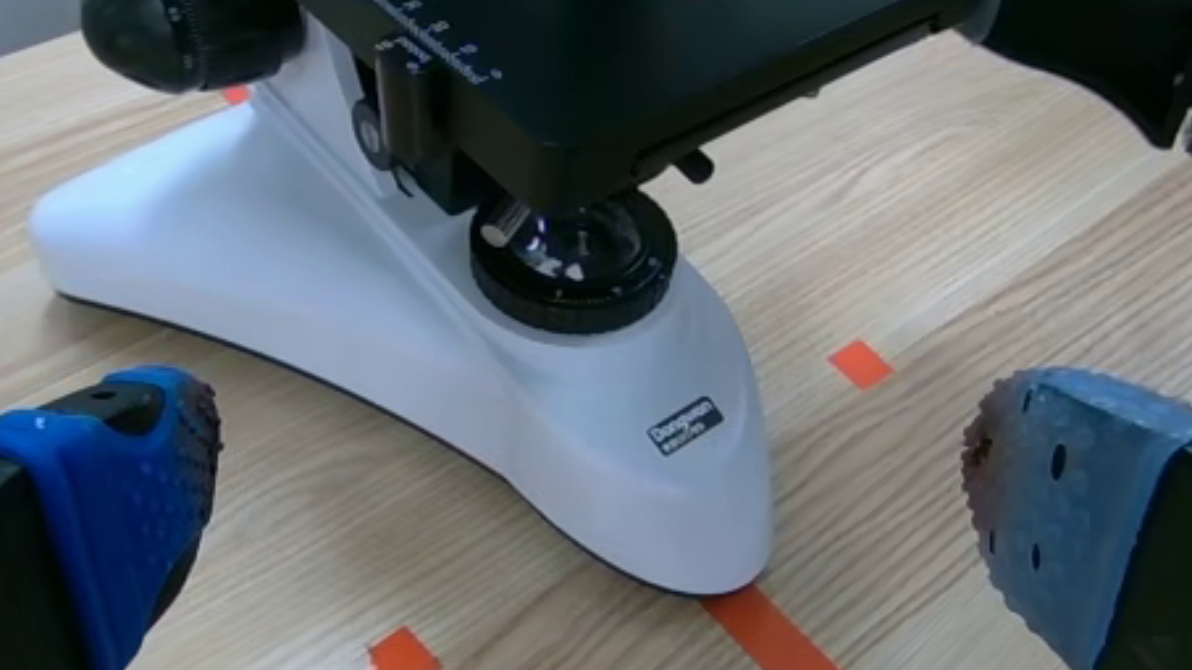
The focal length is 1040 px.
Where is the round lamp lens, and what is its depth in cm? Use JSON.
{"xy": [573, 261], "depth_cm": 30.6}
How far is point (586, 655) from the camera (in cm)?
32.7
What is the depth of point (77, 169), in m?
0.461
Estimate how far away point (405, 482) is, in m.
0.363
